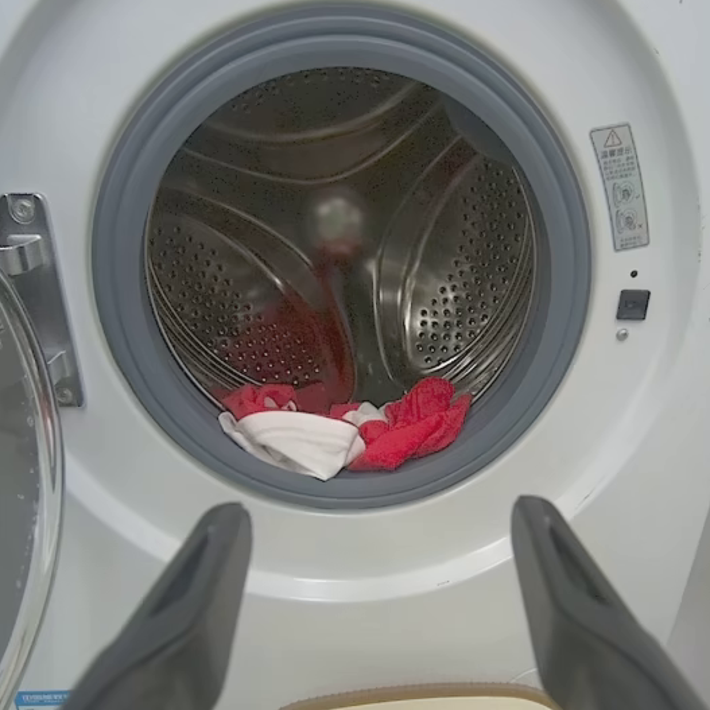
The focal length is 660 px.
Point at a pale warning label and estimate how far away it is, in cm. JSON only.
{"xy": [613, 140], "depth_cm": 40.1}
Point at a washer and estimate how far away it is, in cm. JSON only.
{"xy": [493, 107], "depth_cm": 38.3}
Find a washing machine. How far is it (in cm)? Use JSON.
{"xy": [116, 174], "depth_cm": 38.1}
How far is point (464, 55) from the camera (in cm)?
37.0
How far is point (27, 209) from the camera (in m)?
0.39
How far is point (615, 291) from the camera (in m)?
0.44
